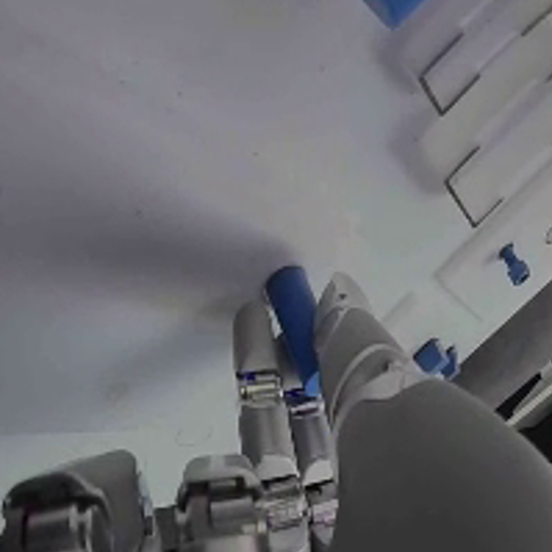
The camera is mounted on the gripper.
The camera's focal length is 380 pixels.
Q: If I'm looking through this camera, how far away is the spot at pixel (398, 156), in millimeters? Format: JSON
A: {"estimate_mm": 141}
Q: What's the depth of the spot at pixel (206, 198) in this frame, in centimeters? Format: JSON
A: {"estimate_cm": 12}
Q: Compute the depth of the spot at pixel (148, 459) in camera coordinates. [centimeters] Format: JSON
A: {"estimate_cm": 19}
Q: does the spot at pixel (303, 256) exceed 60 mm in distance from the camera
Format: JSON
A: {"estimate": true}
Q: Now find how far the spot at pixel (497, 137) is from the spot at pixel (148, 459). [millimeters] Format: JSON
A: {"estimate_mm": 207}
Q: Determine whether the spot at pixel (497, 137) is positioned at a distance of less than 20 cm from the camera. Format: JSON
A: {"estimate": true}
